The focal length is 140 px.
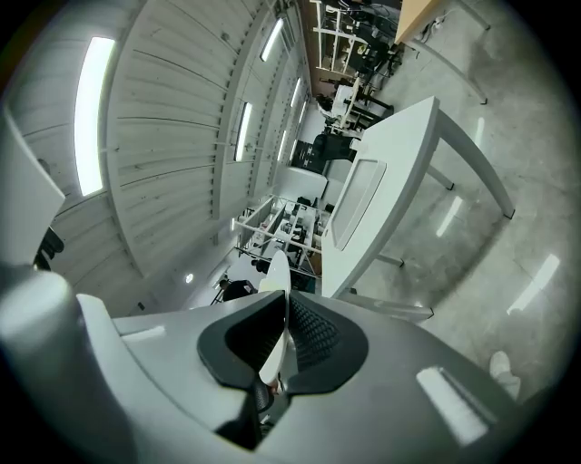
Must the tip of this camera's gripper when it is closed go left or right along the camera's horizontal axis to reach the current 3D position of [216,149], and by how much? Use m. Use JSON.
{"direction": "left", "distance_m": 1.189}

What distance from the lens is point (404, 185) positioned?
0.228 metres

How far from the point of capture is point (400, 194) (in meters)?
0.238

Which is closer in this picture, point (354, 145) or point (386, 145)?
point (386, 145)

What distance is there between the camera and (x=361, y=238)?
352mm

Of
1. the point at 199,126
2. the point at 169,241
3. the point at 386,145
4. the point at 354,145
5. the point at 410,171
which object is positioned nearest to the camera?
the point at 410,171

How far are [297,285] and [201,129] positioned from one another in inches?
112.06

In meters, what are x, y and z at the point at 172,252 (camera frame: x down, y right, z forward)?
(0.391, -1.855, 1.761)

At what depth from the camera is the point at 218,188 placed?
2216 millimetres

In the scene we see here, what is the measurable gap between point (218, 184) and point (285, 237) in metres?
1.508

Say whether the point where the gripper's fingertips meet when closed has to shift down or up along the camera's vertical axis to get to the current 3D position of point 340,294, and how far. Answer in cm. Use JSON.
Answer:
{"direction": "down", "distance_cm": 16.5}

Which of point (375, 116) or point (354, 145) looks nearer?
point (354, 145)

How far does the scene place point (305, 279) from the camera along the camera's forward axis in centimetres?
223.5

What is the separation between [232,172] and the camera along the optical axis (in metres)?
2.752

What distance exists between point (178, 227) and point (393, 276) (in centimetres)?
267.6

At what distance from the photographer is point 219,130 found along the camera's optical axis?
5.694 feet

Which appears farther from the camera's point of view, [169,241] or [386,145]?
[169,241]

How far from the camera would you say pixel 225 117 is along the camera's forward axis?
1.629 meters

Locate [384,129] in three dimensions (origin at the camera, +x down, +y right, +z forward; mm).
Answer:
(-337, 321, 350)

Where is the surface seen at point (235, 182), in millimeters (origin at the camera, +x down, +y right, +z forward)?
(-1068, -1283, 3010)

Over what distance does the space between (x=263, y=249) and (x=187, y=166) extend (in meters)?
1.703

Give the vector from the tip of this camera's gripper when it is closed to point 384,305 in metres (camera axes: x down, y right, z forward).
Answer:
(0.273, 0.400, 0.351)

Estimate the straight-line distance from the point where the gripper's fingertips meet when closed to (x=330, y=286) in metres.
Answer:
0.403

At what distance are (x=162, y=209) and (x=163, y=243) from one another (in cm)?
51.0

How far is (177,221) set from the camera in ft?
5.606

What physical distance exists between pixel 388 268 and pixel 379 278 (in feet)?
0.382

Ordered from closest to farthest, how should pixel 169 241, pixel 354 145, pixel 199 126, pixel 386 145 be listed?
1. pixel 386 145
2. pixel 354 145
3. pixel 199 126
4. pixel 169 241
